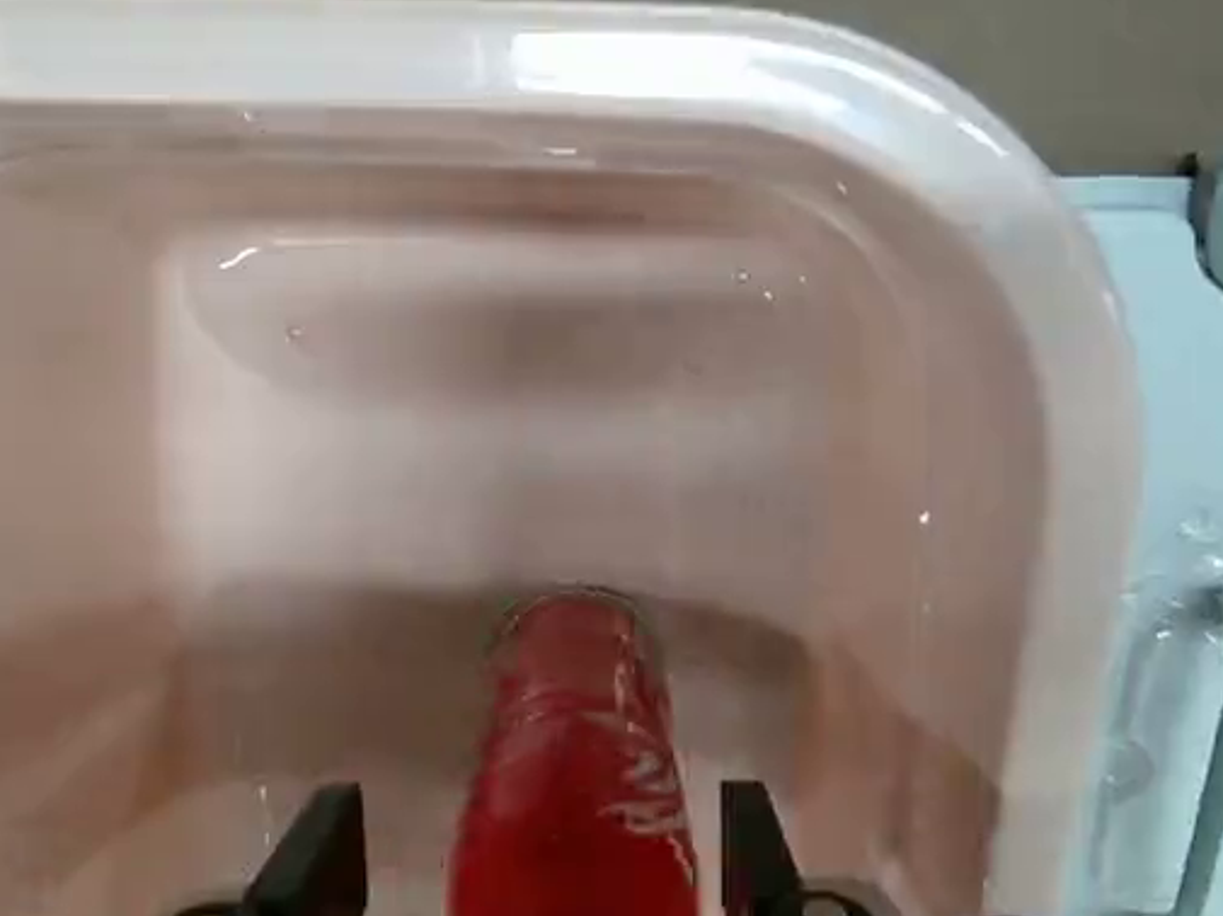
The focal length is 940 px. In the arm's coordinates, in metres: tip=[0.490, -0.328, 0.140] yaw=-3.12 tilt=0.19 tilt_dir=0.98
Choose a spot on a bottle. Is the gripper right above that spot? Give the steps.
Bottle: at (567, 842)
Where the gripper would land: (547, 812)
Gap right in the image ≈ 0.008 m
Gap up in the image ≈ 0.017 m (measured in the arm's xy plane; from this camera angle, the point appears below the landing spot)
Image right, in the arm's axes = (cos(yaw), sin(yaw)) = (cos(-3.12), sin(-3.12)) = (-1.000, -0.022)
Image up, in the arm's axes = (-sin(yaw), cos(yaw)) = (0.022, -1.000)
Move = gap right * image right + gap up * image up = 0.008 * (-1.000, -0.022) + 0.017 * (0.022, -1.000) = (-0.008, -0.017) m
New position = tip + move = (0.490, -0.328) + (-0.008, -0.017) = (0.482, -0.345) m
Distance to move = sqrt((-0.008)^2 + (-0.017)^2) = 0.019 m
Lined up (within 0.02 m)? 0.019 < 0.02, so yes
